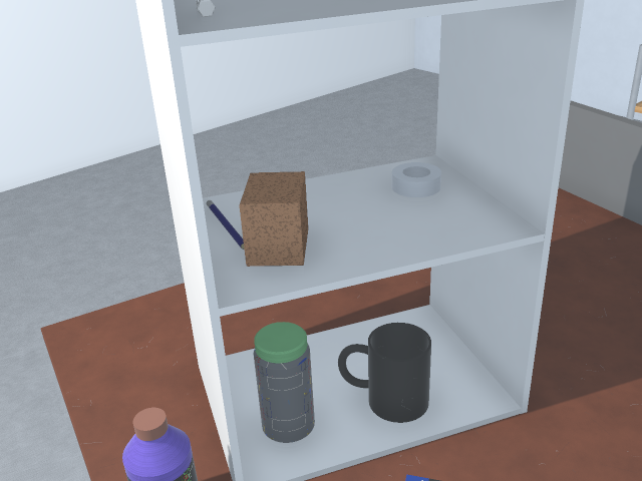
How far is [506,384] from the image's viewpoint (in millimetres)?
810

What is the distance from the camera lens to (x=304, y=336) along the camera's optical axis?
2.337 feet

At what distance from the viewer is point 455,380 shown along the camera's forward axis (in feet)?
2.736

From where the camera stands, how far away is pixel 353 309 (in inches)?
39.01

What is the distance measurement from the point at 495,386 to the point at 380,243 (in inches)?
10.90

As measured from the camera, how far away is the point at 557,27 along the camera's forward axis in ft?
1.945

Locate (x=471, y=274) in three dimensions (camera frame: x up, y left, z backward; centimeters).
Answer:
(-4.2, -18.8, -83.6)

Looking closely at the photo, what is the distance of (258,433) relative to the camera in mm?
771

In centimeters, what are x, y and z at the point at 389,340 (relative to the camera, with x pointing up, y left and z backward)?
(-11.9, -8.2, -80.1)

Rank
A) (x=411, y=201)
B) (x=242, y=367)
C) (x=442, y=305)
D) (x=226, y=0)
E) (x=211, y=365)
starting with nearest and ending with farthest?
1. (x=226, y=0)
2. (x=211, y=365)
3. (x=411, y=201)
4. (x=242, y=367)
5. (x=442, y=305)

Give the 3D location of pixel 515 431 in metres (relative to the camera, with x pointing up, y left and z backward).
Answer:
(-0.218, -0.221, -0.766)

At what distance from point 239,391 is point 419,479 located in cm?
25.3

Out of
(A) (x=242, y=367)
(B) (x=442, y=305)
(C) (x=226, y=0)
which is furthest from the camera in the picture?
(B) (x=442, y=305)

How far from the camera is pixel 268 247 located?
24.86 inches

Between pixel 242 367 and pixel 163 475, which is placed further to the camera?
pixel 242 367

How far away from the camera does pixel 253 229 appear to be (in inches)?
24.54

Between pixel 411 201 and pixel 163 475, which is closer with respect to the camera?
pixel 163 475

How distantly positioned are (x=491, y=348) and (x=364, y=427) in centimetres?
18.8

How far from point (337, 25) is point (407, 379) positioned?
1.327ft

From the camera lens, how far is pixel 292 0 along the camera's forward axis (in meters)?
0.571

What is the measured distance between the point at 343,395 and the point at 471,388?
15.7 cm

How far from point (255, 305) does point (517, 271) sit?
1.010 ft

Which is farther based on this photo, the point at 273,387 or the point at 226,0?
the point at 273,387
